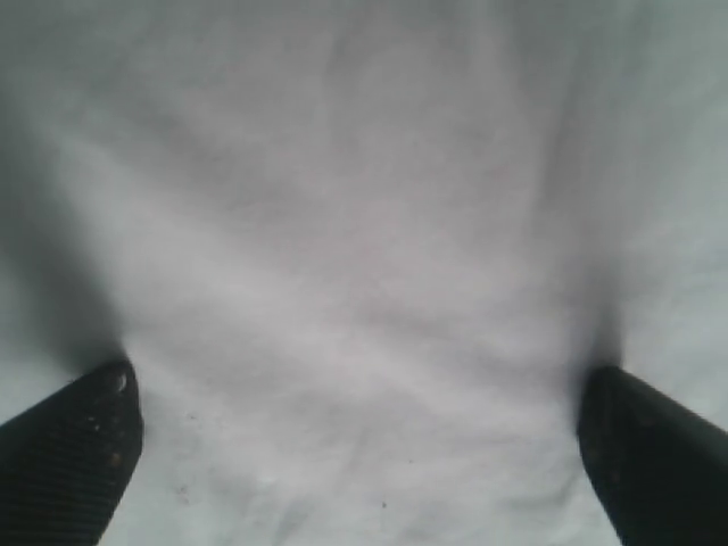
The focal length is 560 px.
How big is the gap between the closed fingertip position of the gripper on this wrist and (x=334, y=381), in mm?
7

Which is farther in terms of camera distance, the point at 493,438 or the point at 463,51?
the point at 493,438

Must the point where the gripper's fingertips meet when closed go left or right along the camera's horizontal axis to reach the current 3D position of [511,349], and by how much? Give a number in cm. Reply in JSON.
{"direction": "right", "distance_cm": 3.2}

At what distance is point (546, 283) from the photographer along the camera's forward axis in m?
0.12

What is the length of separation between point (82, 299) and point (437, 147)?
0.08m

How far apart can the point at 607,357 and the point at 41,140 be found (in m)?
0.12

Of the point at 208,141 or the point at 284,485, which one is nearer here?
the point at 208,141

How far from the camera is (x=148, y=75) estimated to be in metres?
0.10

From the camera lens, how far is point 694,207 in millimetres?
110

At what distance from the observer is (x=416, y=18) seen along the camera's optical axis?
0.331 ft

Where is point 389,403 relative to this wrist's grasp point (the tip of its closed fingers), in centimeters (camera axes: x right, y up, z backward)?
(0.6, -0.1, -0.2)

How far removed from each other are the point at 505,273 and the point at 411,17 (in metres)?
0.05

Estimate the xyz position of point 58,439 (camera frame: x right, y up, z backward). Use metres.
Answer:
(-0.048, -0.030, -0.090)

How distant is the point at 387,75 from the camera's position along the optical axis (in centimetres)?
10.3

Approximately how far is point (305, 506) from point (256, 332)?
44mm

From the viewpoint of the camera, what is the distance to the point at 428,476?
0.13 m

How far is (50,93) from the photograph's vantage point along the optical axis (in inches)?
4.12

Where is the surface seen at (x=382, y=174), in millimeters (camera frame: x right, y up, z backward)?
(4, 15, -109)

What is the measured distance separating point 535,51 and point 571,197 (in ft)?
0.09

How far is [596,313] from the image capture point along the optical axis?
0.382 feet

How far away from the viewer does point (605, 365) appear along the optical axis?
0.12 metres

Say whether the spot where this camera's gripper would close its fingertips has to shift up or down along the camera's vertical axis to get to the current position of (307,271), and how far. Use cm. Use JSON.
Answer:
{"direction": "up", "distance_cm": 2.8}

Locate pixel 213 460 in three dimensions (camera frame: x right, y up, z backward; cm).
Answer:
(-3.3, -4.7, -12.6)

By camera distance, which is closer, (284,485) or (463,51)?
(463,51)
